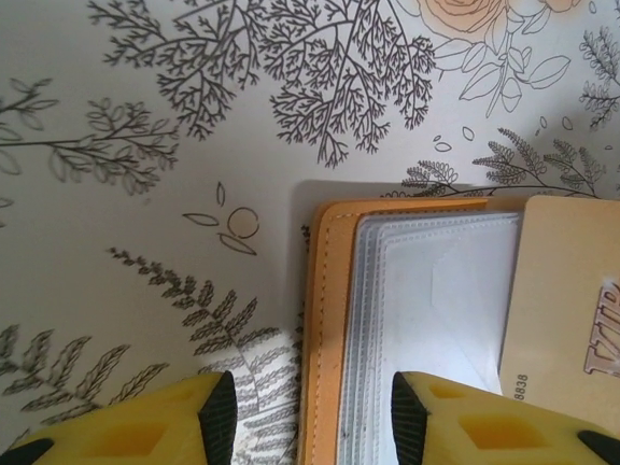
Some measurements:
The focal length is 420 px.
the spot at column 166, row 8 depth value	0.079 m
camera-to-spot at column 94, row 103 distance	0.077 m
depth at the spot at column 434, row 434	0.065 m
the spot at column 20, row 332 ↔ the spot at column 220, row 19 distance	0.072 m
